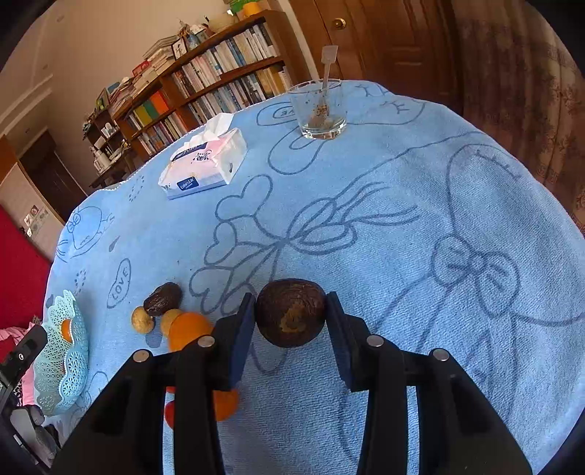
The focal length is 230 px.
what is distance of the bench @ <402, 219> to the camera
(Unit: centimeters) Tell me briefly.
The bench @ <402, 219> appears at a camera distance of 17 centimeters.

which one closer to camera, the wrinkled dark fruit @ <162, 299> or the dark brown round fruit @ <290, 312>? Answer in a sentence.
The wrinkled dark fruit @ <162, 299> and the dark brown round fruit @ <290, 312> differ in depth, and the closer of them is the dark brown round fruit.

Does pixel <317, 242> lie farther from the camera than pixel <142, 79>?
No.

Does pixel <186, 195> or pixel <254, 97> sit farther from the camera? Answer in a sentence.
Between pixel <186, 195> and pixel <254, 97>, the greater distance from the camera belongs to pixel <254, 97>.

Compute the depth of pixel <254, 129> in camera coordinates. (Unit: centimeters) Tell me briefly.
Measured from the camera, pixel <254, 129> is 37 centimeters away.

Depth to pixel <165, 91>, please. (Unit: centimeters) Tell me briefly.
The distance between the lens and pixel <165, 91> is 107 centimeters.

